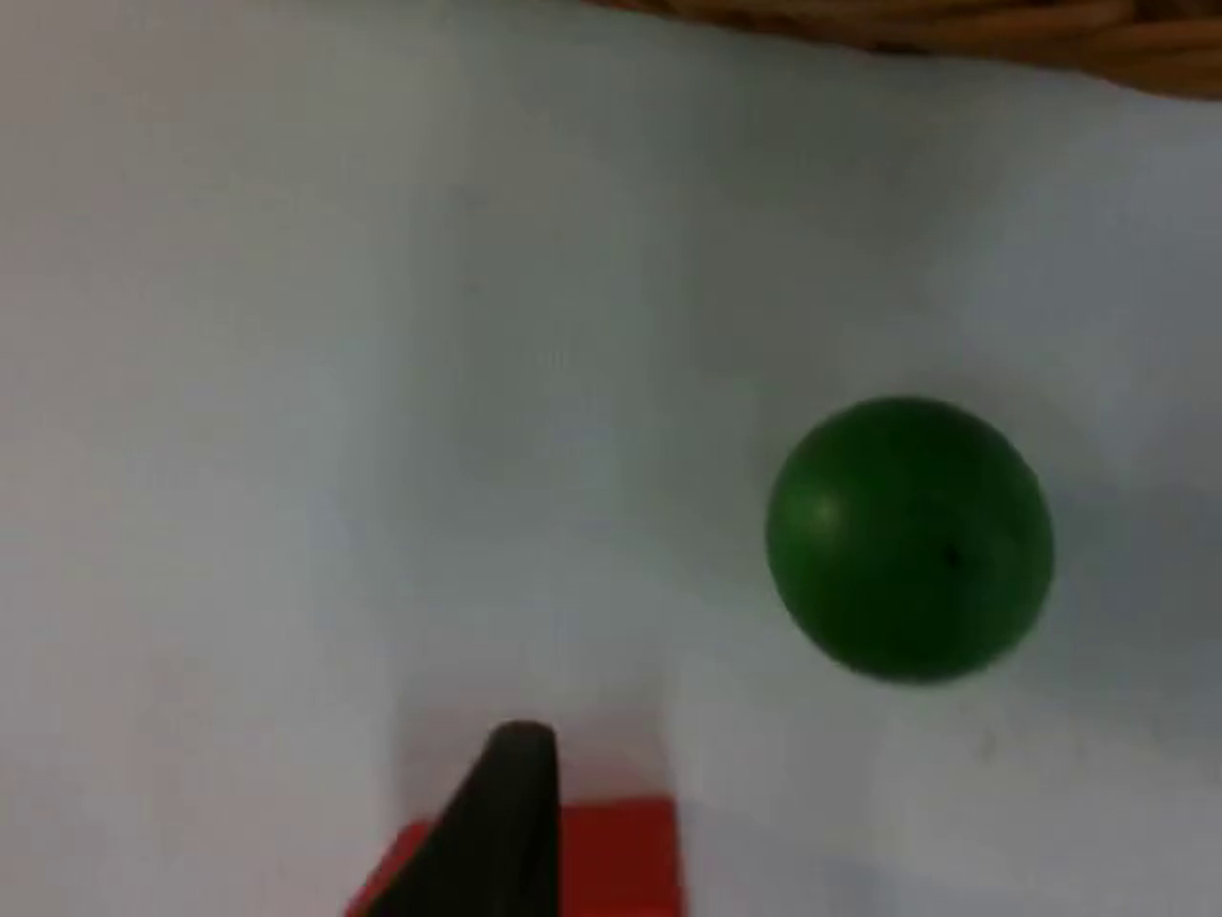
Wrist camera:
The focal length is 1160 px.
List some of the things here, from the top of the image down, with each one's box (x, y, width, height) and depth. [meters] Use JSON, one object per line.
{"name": "green ball", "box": [766, 397, 288, 285], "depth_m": 0.167}
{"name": "red block", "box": [346, 799, 338, 118], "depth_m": 0.190}

